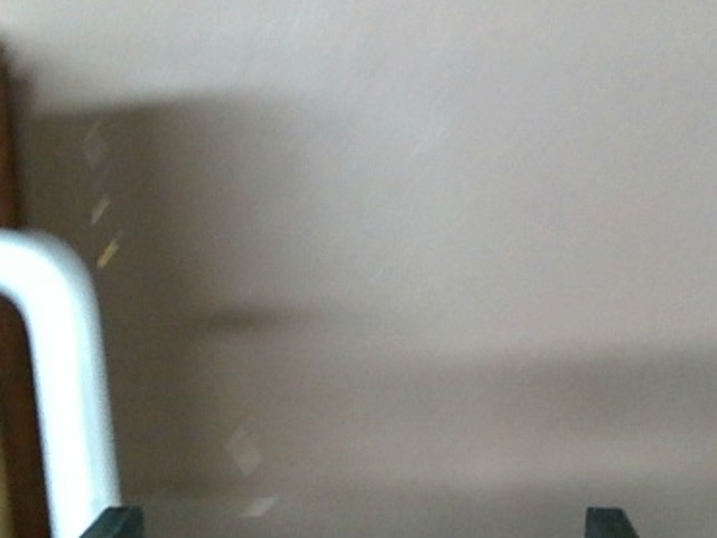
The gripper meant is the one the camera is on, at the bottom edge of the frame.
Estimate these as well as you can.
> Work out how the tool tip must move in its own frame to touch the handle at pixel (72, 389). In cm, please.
6.3 to the left, 3.1 up, 0.1 back
